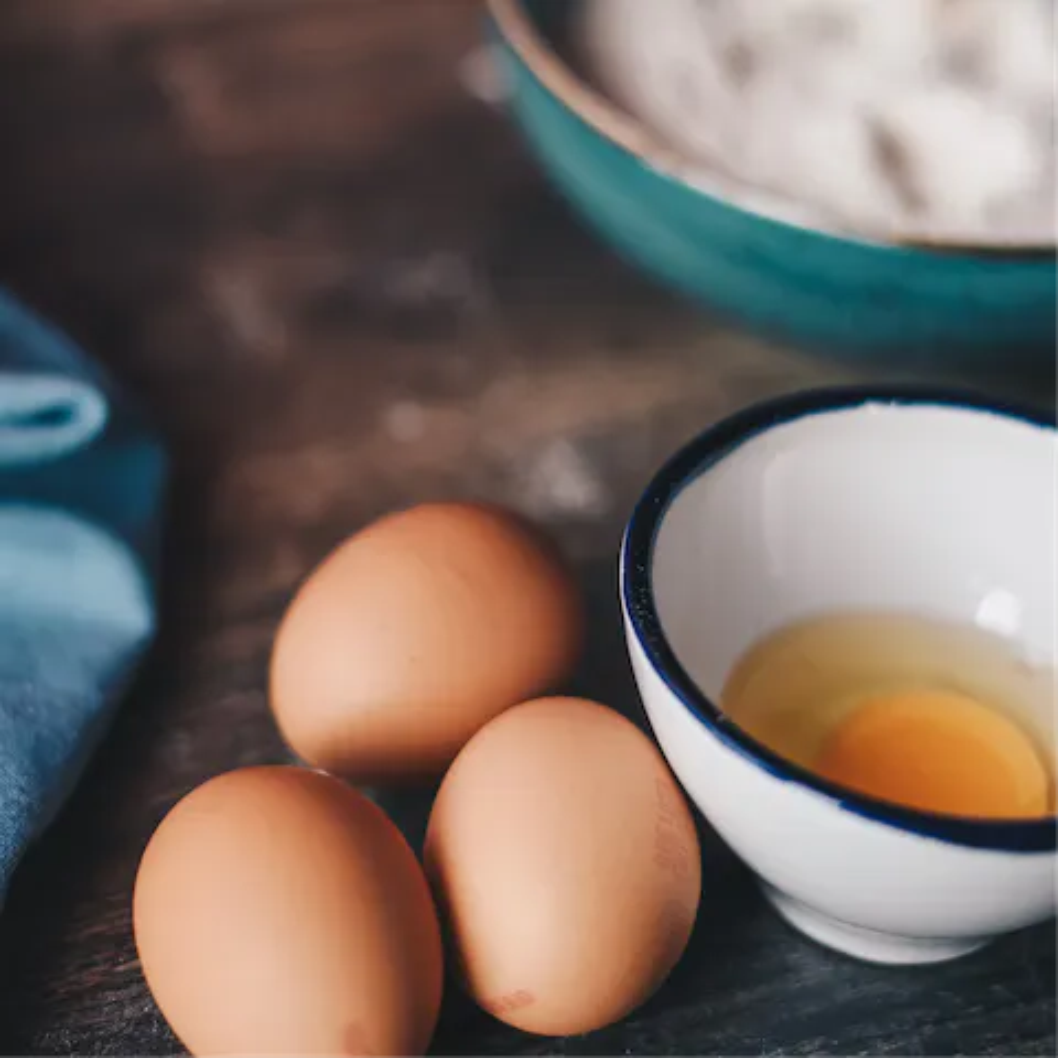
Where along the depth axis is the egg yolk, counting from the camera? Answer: around 366 millimeters
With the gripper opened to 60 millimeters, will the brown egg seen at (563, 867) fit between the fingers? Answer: yep
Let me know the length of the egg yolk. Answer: around 40 millimeters
